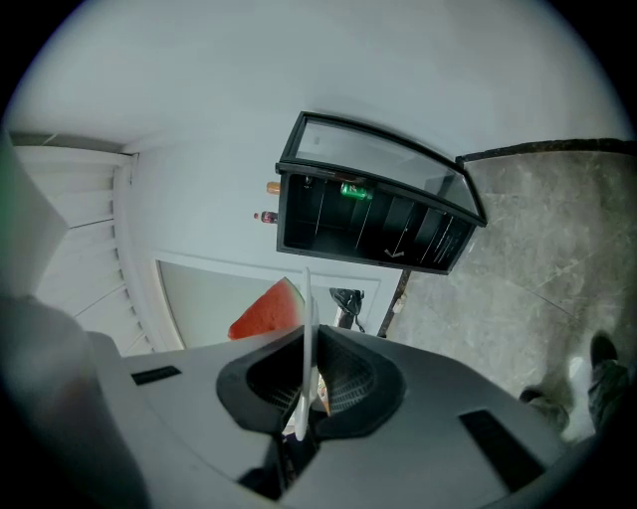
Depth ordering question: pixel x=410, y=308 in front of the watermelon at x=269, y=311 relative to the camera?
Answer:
no
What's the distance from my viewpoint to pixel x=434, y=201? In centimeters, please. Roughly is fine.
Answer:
44 centimeters
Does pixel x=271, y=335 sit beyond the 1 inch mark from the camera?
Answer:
yes
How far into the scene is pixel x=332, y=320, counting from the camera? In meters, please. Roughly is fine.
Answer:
1.34 meters
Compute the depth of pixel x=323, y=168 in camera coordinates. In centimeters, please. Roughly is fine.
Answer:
39 centimeters
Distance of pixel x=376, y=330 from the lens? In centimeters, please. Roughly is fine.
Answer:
130 centimeters
